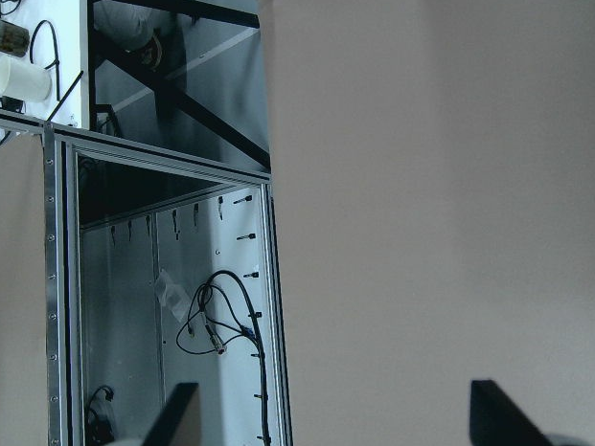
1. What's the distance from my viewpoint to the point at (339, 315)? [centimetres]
About 46.4 centimetres
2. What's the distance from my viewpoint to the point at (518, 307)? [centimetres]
About 37.0 centimetres
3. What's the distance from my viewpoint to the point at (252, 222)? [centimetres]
About 136.1 centimetres
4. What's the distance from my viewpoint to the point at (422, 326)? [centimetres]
About 41.5 centimetres
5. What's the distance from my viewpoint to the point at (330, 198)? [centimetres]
About 46.9 centimetres
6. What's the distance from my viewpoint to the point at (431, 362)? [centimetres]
About 40.8 centimetres
